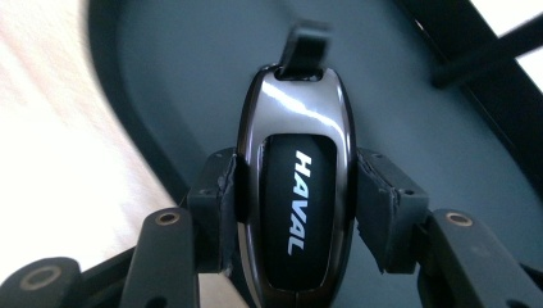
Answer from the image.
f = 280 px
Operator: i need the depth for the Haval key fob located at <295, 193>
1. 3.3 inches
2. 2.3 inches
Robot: 1. 3.3 inches
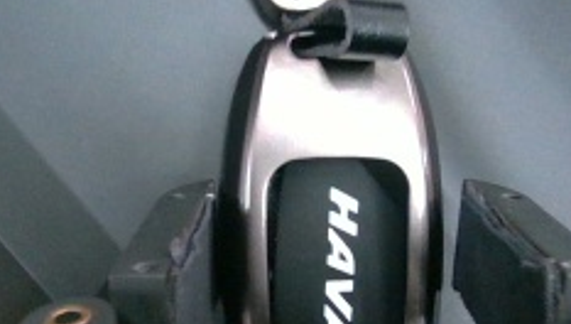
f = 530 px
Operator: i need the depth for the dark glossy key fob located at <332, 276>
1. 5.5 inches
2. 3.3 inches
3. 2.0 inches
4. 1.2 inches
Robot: 2. 3.3 inches
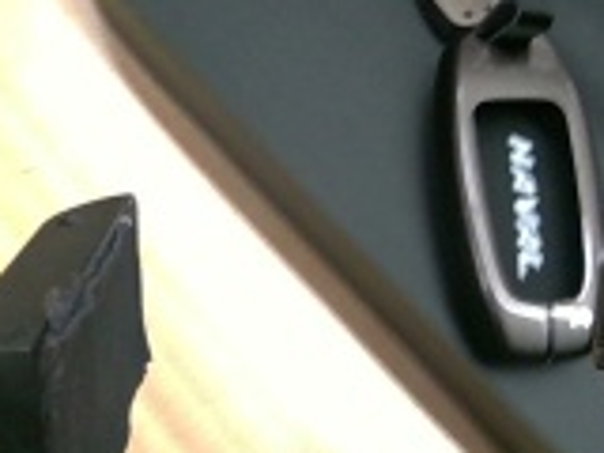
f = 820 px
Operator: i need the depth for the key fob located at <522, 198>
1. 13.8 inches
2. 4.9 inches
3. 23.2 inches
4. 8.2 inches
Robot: 4. 8.2 inches
